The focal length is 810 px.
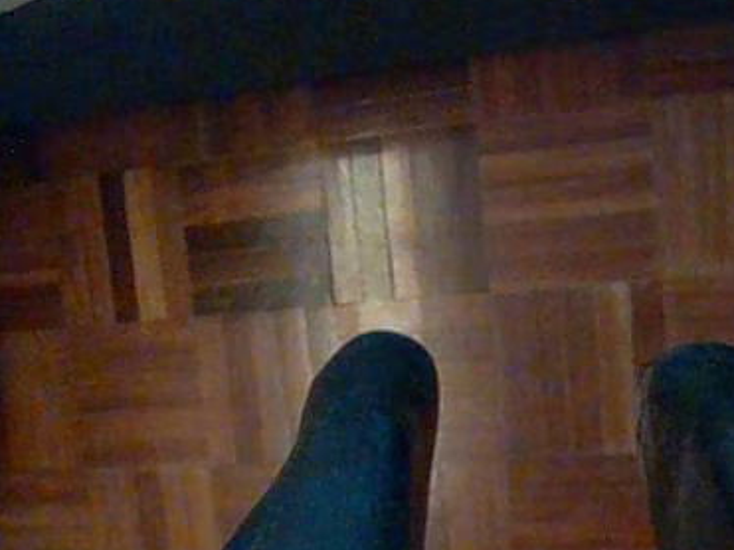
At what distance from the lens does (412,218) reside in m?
0.637

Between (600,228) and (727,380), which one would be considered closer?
(727,380)

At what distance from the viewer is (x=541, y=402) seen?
607 millimetres

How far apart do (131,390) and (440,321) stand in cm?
28.5

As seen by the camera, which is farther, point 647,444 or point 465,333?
point 465,333

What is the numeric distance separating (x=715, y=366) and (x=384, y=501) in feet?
0.139

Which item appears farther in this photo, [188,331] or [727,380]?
[188,331]

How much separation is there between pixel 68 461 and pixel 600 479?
0.478 meters

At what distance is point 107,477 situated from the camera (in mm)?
741

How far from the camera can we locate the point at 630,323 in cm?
58.5

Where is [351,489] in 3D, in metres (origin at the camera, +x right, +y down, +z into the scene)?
(-0.001, 0.018, 0.065)

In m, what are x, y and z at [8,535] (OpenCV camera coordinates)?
(-0.333, 0.246, 0.779)

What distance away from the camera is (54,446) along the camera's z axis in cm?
75.9

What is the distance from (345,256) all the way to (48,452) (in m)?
0.342

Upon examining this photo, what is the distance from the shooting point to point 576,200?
59.8cm

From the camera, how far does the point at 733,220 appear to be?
56.0cm

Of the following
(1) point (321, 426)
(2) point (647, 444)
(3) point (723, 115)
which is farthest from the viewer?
(3) point (723, 115)

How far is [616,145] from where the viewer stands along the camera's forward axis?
1.932ft

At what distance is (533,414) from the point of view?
0.609 meters

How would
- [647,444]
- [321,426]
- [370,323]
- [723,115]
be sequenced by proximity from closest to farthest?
[321,426], [647,444], [723,115], [370,323]

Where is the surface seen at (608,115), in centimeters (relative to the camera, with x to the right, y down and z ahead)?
(18.1, -11.9, 59.0)

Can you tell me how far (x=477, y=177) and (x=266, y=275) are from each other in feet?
0.637
